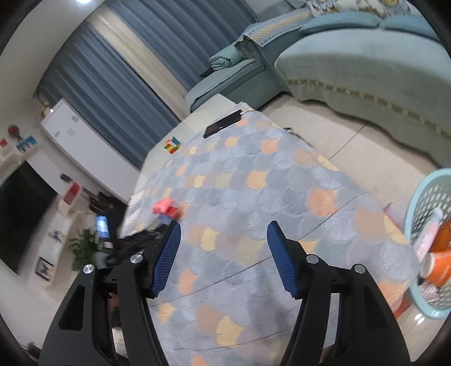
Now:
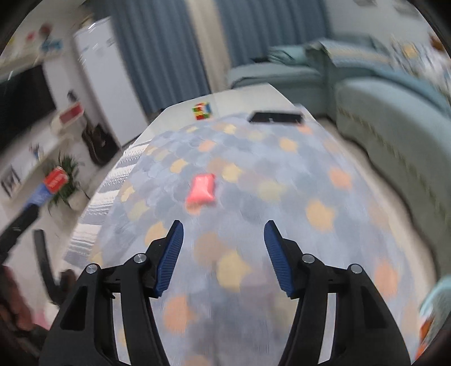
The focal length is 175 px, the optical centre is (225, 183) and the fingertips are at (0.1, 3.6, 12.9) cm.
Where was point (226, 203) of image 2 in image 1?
[199, 201]
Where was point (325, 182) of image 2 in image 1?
[258, 155]
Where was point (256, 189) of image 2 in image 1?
[214, 183]
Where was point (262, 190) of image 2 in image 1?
[218, 183]
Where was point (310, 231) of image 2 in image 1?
[253, 196]
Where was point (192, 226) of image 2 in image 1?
[184, 225]
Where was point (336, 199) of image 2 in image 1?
[268, 165]
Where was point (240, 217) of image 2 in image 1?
[208, 206]
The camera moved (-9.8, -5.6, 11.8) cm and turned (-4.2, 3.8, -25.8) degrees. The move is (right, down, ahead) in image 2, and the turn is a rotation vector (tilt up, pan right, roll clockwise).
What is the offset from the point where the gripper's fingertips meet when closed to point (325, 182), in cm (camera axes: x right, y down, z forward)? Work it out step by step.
In image 1: (258, 155)
Lens distortion: too large to triangulate
Estimated depth ~ 26.6 cm
Right of the camera ~ 17.3 cm
Down from the camera ~ -0.1 cm
Offset = (right, down, depth) - fingertips = (17.3, -0.1, 26.6) - (0.1, 3.6, 12.9) = (17.2, -3.7, 13.7) cm
Is that point where the fingertips would close? no
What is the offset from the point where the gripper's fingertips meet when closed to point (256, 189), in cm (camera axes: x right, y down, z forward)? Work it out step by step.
In image 1: (214, 183)
Lens distortion: small
Corrected for the turn = (214, 183) rotated by (4.2, -3.8, 25.8) degrees = (207, 163)
Disparity in x = 207 - 256 = -49 px
Pixels from centre = 207 - 225 = -18 px
Depth = (focal length * move right - pixels from centre * move ahead) / disparity = (175 * (-9.8) - (-18) * 11.8) / (-49) = (-1715 - (-212.4)) / (-49) = -1502.6 / (-49) = 30.7 cm
Right of the camera = (x - centre x) * depth / focal length = (256 - 225) * 30.7 / 175 = 5.4 cm
Down from the camera = (y - centre y) * depth / focal length = (189 - 183) * 30.7 / 175 = 1.1 cm
Offset = (right, down, depth) - fingertips = (5.4, 1.1, 30.7) - (0.1, 3.6, 12.9) = (5.3, -2.5, 17.8) cm
Is that point where the fingertips would close? no
